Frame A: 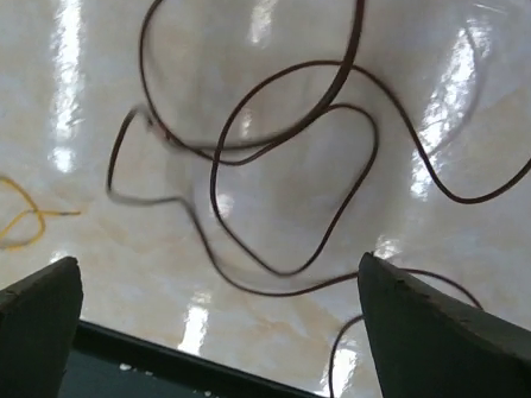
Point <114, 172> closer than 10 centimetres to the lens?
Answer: no
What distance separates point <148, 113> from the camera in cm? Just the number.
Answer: 18.8
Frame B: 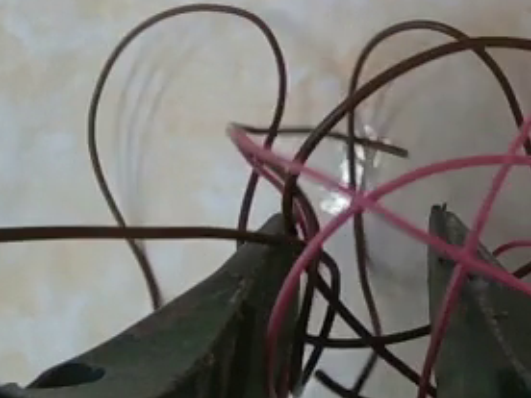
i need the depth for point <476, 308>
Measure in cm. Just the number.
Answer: 10.0
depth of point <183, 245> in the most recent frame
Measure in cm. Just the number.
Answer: 20.5
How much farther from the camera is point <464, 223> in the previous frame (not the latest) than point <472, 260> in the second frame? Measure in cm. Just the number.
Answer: 7.4
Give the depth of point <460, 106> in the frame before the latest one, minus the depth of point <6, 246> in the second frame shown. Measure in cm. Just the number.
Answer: -7.1
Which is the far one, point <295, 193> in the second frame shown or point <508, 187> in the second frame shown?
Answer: point <295, 193> in the second frame shown
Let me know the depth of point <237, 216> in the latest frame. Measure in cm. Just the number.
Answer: 19.6
